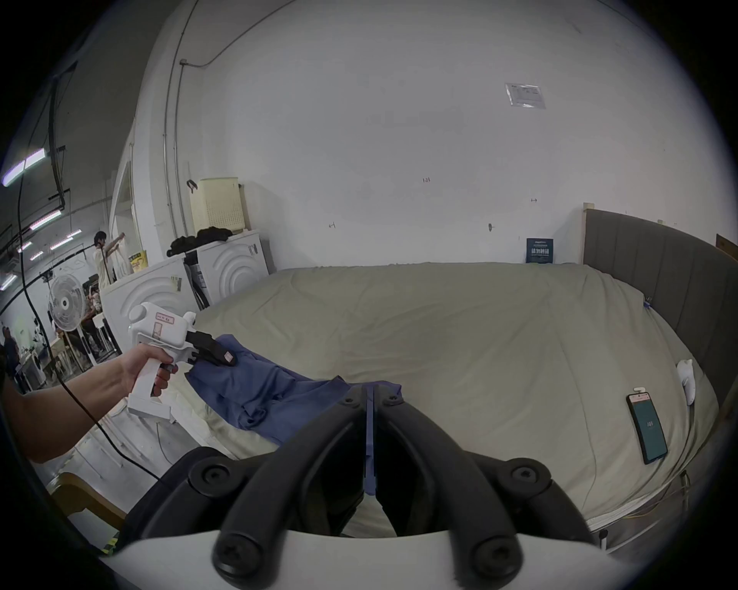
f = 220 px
Measured from the camera, the spot at pixel <397, 339> is 0.54 m away.
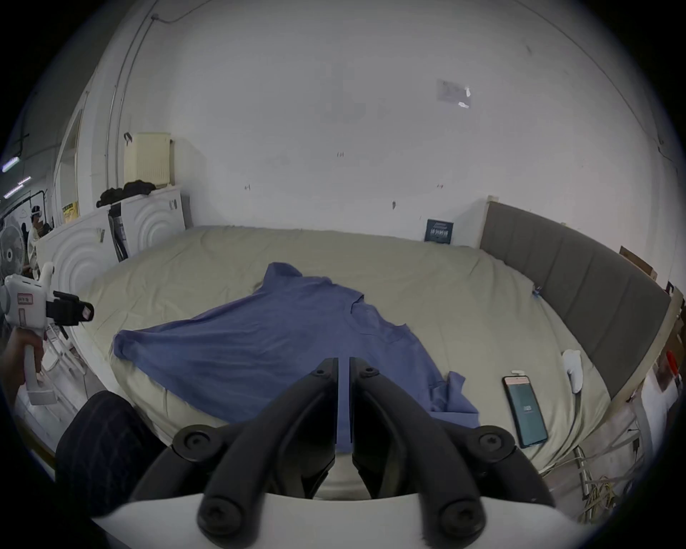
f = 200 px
Measured from the camera, the spot at pixel <213, 142> is 1.10 m away.
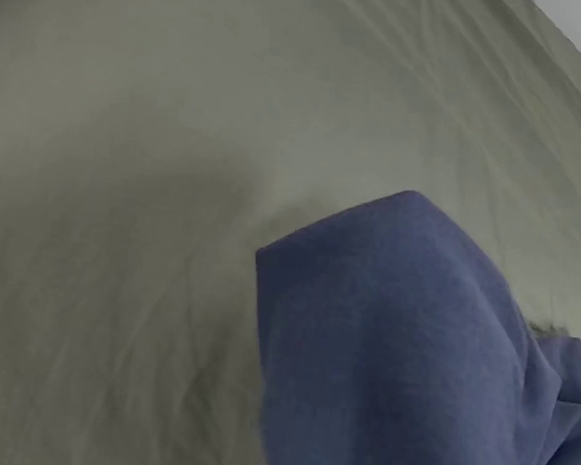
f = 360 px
Measured from the camera, the spot at pixel <181, 457> is 0.09 m away.
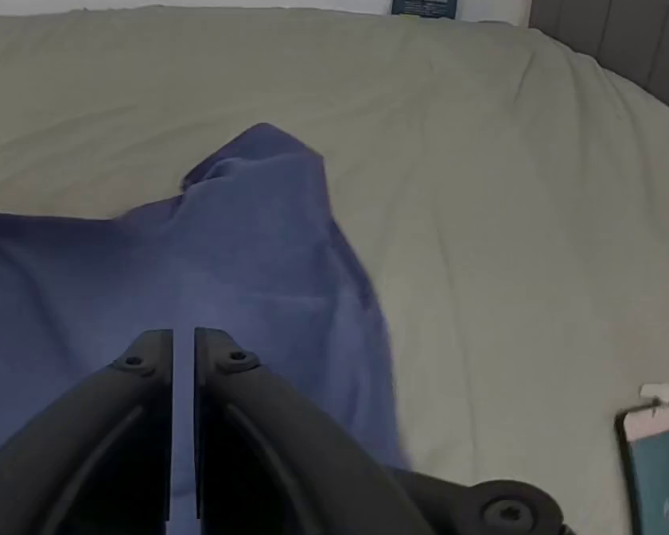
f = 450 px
Measured from the camera, the spot at pixel <472, 362> is 0.33 m away.
